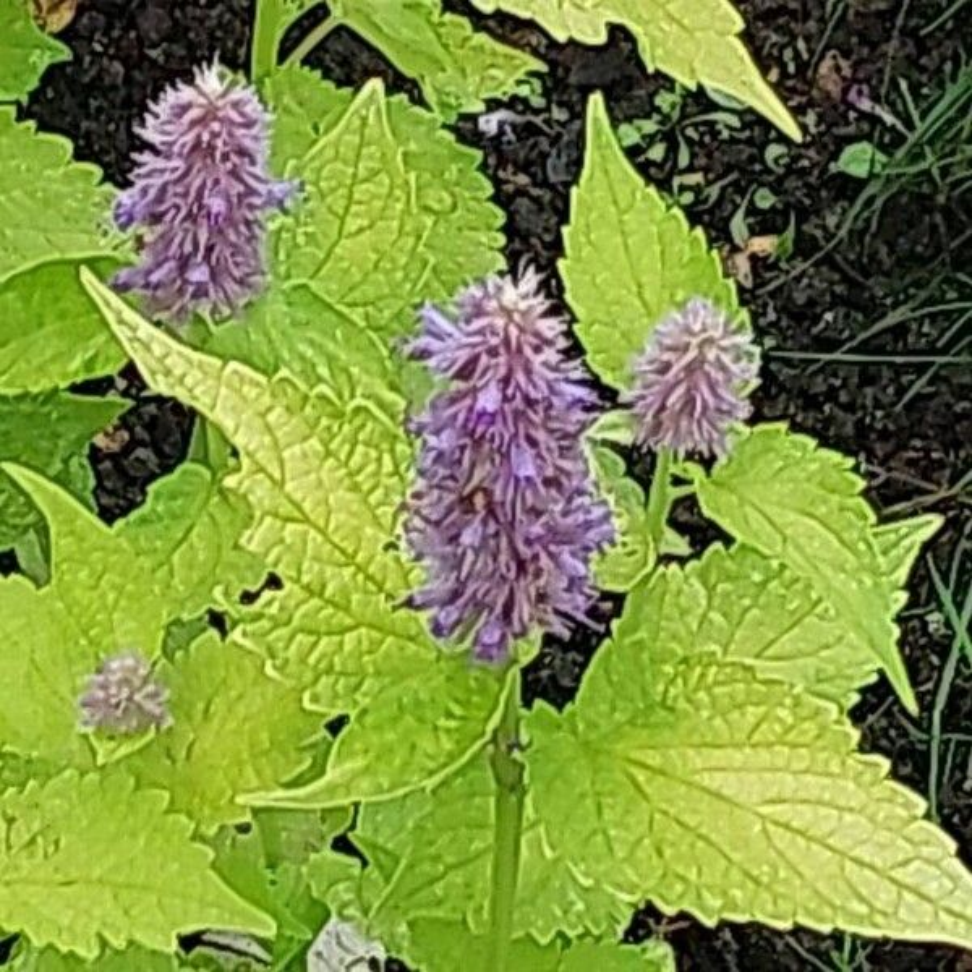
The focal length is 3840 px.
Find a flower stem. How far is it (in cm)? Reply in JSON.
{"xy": [660, 496], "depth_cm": 66.4}
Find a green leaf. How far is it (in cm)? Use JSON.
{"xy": [329, 567], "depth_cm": 58.2}
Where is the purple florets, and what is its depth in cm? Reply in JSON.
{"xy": [503, 472], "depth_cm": 55.5}
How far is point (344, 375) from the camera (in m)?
0.659
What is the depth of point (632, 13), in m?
0.593
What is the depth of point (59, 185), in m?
0.755
